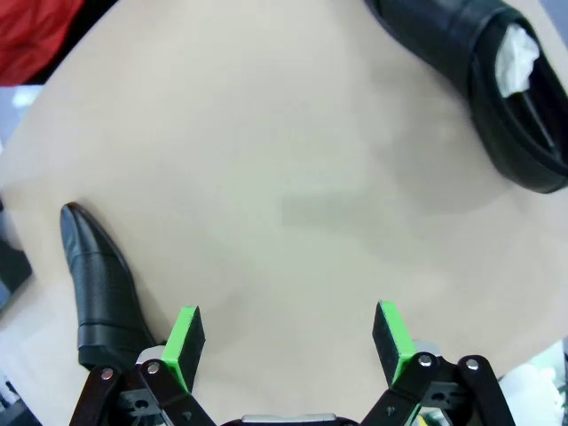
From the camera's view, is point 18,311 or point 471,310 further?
point 18,311

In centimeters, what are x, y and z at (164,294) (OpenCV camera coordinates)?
(-13.4, 8.4, 33.7)

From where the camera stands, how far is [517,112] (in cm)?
17.9

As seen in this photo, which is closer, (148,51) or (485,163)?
(485,163)

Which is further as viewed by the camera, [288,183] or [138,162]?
[138,162]

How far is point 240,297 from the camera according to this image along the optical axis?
317 millimetres

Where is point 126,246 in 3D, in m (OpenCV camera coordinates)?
(-0.179, 0.031, 0.334)

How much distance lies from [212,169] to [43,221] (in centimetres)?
28.4

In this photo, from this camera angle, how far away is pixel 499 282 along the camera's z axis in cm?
25.8

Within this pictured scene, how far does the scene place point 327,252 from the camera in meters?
0.287

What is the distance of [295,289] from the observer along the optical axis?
0.991ft

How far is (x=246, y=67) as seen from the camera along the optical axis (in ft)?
0.874

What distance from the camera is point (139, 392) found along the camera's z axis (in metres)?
0.084

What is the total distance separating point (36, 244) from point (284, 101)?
408mm

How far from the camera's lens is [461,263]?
0.863ft

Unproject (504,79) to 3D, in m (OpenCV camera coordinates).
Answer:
(0.151, -0.096, 0.168)

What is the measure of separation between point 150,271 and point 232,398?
0.185 metres

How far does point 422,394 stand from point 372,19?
27.6 cm

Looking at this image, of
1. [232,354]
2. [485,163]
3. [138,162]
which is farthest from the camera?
[232,354]

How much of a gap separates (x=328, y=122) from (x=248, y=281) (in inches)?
6.63

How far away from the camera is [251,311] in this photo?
317mm

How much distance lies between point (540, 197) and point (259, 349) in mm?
324

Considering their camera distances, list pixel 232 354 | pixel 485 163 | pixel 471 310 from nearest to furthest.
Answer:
pixel 485 163, pixel 471 310, pixel 232 354
